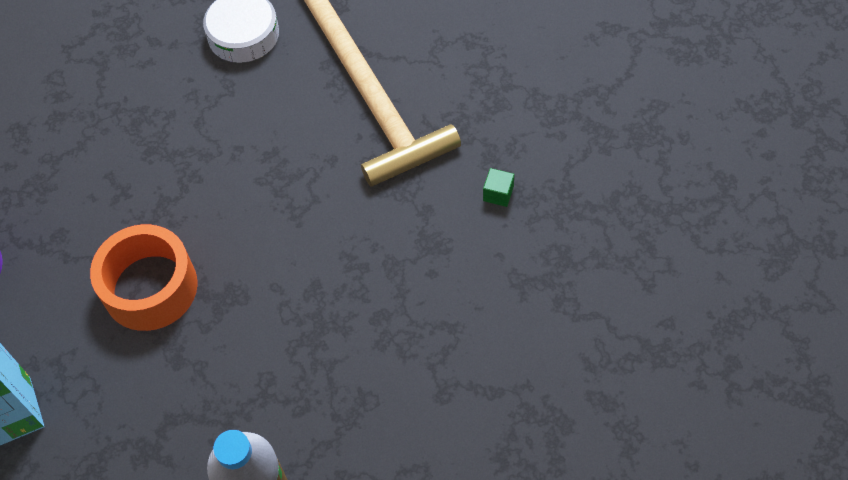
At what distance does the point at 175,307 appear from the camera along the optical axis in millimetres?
1174

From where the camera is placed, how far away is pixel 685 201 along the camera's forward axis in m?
1.236

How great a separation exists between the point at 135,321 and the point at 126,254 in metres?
0.081

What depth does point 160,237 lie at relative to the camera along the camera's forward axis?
1185 millimetres

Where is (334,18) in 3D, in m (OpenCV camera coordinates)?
(-0.105, -0.259, 1.349)

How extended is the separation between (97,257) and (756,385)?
67.3 centimetres

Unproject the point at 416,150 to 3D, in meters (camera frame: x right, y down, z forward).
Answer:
(-0.008, -0.097, 1.252)

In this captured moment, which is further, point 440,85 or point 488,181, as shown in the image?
point 440,85

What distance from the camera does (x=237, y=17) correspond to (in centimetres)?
134.2

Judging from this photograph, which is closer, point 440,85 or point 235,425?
point 235,425

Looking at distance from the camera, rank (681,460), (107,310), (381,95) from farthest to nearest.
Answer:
1. (381,95)
2. (107,310)
3. (681,460)

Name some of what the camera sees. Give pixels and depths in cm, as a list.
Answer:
- cube (498, 187): 122.2 cm

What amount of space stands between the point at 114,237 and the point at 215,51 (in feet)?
0.922

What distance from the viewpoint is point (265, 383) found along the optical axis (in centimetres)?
115.3

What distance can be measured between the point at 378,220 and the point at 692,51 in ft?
1.381

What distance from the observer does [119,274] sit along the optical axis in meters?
1.218

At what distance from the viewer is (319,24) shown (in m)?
1.358

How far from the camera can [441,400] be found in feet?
3.727
